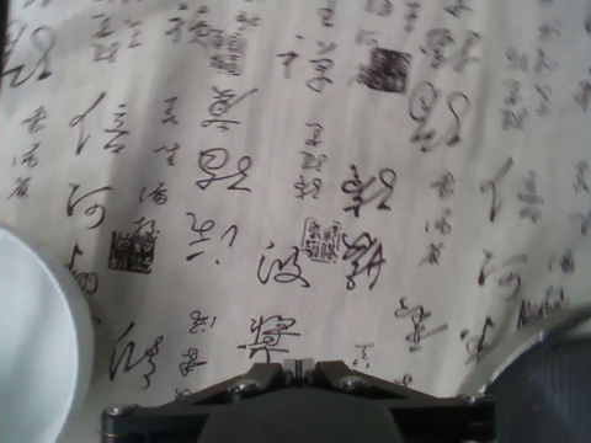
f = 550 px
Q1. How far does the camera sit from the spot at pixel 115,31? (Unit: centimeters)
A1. The spot at pixel 115,31 is at a depth of 41.6cm.

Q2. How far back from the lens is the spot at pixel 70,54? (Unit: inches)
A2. In camera coordinates, the spot at pixel 70,54 has a depth of 16.4in.

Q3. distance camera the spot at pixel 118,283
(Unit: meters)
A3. From where the picture was taken, the spot at pixel 118,283 is about 0.416m away.

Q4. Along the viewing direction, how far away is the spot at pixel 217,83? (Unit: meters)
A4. The spot at pixel 217,83 appears at a camera distance of 0.417m.

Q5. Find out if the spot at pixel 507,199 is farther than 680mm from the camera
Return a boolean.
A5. False

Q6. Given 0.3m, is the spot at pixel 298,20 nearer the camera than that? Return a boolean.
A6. False

